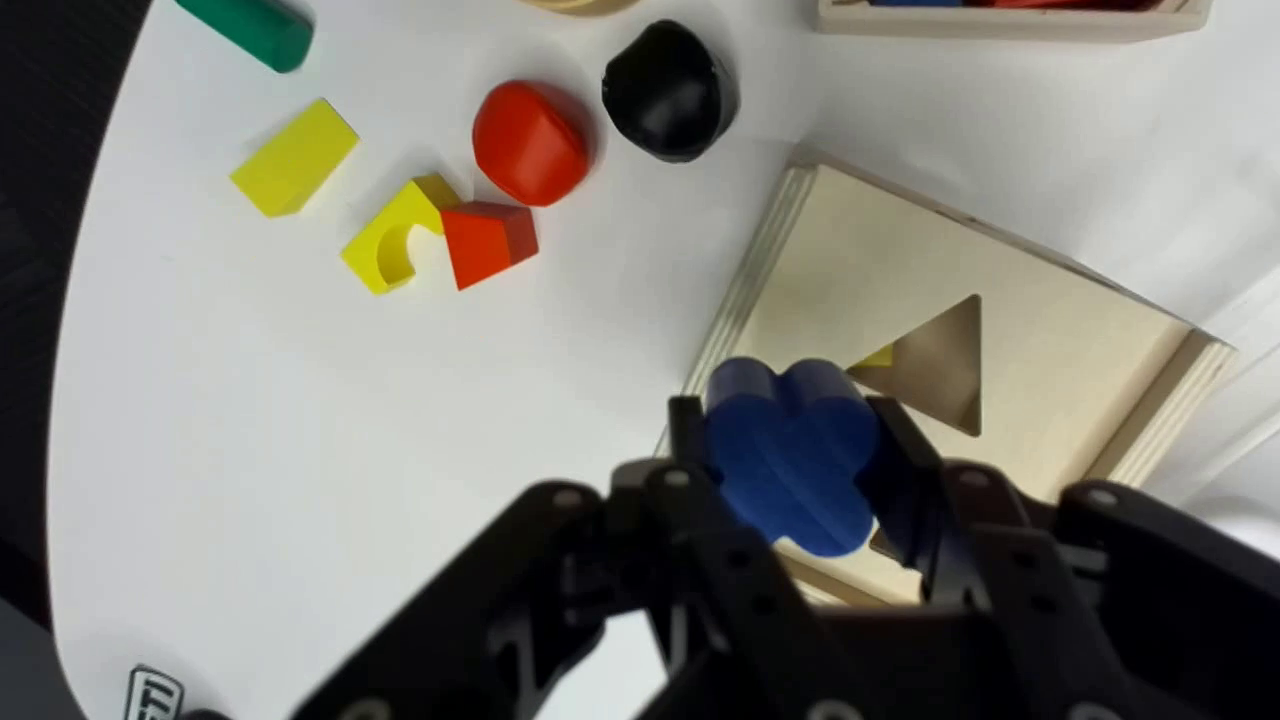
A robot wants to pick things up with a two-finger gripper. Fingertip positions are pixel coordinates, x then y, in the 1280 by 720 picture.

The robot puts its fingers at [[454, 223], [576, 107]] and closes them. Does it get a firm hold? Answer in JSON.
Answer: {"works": false, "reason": "blocked"}

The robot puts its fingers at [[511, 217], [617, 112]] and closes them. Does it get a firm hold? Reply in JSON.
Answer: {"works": false, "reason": "blocked"}

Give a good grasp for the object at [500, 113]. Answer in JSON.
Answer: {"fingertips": [[527, 56], [555, 221]]}

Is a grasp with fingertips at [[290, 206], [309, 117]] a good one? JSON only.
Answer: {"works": false, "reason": "slips"}

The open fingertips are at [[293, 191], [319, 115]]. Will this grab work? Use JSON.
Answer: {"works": false, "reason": "finger_hits_object"}

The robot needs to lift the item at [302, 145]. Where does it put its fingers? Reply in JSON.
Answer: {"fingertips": [[265, 126], [333, 198]]}

